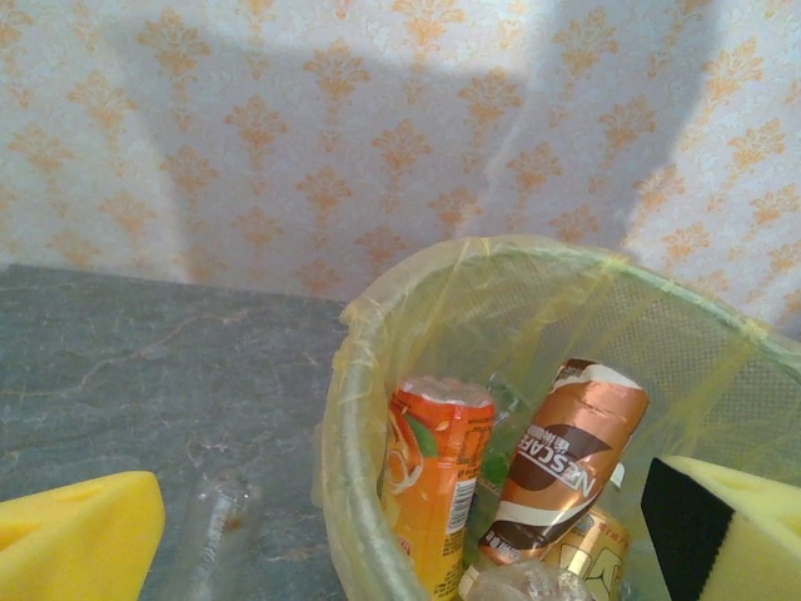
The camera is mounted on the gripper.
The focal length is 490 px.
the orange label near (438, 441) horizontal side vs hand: right
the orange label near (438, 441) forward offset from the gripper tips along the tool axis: 147 mm
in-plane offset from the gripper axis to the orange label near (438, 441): right by 21 mm, down by 120 mm
